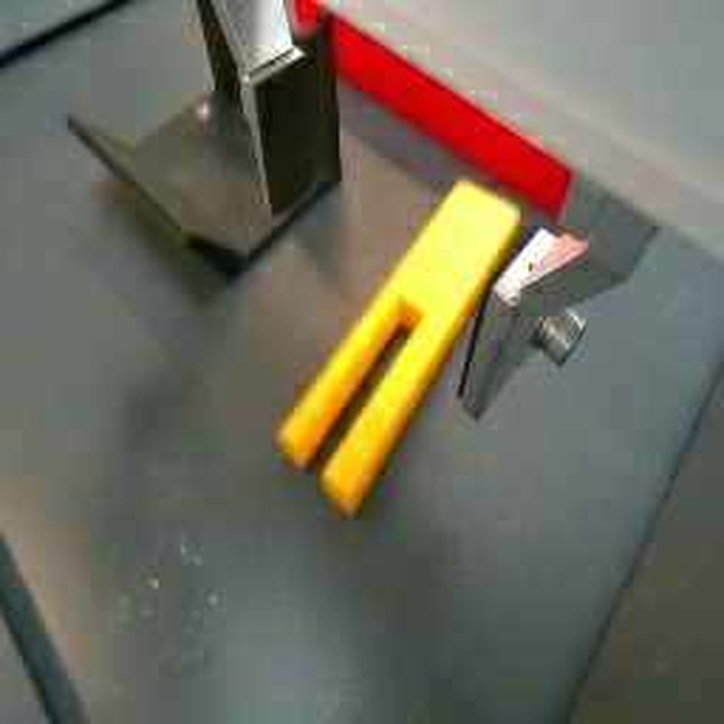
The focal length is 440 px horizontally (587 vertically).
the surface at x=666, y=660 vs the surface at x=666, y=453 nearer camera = the surface at x=666, y=660
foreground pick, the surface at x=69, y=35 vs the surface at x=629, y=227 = the surface at x=629, y=227
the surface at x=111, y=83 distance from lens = 13.4 inches
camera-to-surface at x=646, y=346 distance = 8.3 inches
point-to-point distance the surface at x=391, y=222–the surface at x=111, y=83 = 9.8 inches
